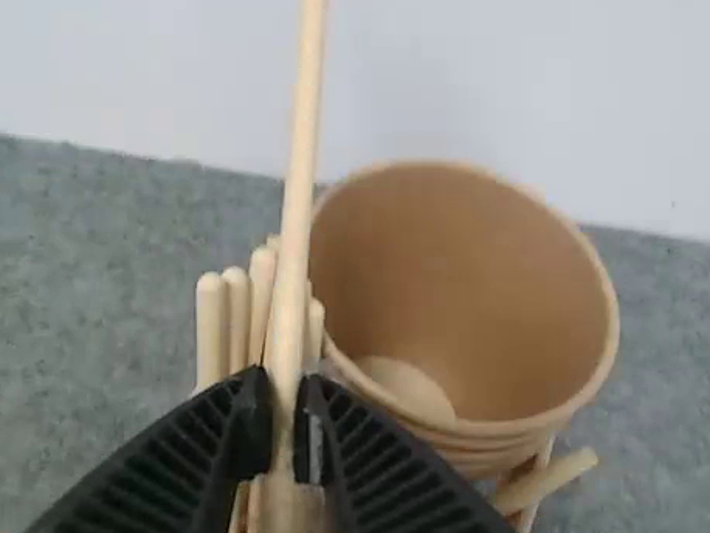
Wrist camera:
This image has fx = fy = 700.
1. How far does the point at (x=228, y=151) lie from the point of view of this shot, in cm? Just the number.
43
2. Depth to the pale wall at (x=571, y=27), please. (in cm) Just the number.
37
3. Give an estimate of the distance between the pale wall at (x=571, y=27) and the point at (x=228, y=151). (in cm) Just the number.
21
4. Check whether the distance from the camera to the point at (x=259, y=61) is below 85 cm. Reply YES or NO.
YES
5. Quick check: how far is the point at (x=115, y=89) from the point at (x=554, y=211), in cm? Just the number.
30
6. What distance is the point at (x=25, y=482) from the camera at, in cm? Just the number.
28
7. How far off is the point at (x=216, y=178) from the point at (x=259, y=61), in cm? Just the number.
8
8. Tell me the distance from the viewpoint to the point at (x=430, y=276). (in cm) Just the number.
21
